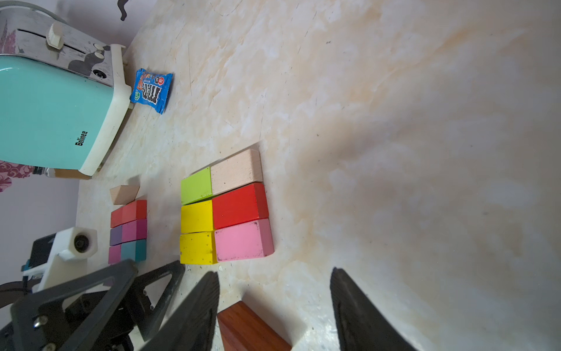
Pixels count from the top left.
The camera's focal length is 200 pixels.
Prompt: In the direction the gripper is pointing, how far off is the green block at (195,184)? Give it in millimetres. Number only.
Response: 138

Prompt: How far is the pink block at (244,240) laterally from where the fingertips are? Give it in millimetres.
Response: left by 28

Prompt: What lateral offset do the fingertips have to make up to be aligned with the green block at (195,184)? Give it in millimetres.
Response: left by 94

Prompt: Given the gripper's current pointing direction, how far ahead of the fingertips is the pink block at (244,240)? Give it in millimetres. Number only.
Response: 69

Prompt: Which way is the red block at (240,206) from the gripper, left or right?
Response: left

